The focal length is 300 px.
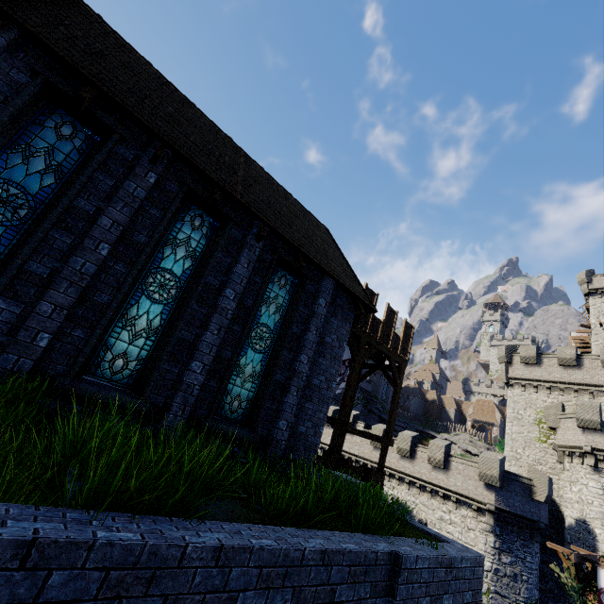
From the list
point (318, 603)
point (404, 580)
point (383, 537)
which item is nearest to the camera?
point (318, 603)

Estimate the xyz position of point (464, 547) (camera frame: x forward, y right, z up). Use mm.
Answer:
(6488, 3498, -5282)

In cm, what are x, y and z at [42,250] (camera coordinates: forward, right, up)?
(555, -476, 95)

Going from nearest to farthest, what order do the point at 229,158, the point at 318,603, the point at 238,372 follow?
the point at 318,603 < the point at 238,372 < the point at 229,158

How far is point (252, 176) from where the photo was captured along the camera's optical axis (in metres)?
9.84

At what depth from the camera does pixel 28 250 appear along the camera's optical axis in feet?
17.5

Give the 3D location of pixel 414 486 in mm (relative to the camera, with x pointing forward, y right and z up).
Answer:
(26312, 9826, -16075)

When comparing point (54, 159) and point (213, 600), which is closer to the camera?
point (213, 600)

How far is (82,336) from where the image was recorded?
229 inches

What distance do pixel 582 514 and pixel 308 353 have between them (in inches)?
1091

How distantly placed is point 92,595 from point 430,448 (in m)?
28.8

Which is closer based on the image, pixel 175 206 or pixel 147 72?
pixel 175 206

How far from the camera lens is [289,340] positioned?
9.10 meters

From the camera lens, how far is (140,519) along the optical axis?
9.08 feet

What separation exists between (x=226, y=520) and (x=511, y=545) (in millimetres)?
27634

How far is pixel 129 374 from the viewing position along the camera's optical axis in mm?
6492

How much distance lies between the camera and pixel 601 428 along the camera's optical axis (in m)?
22.5

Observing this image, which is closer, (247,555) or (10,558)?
(10,558)

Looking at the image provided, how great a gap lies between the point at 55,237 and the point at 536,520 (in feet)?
102

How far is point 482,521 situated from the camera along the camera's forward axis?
22062mm

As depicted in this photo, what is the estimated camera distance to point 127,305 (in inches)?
259

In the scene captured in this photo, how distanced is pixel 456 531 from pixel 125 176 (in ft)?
99.0

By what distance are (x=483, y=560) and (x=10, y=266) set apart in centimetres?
1067
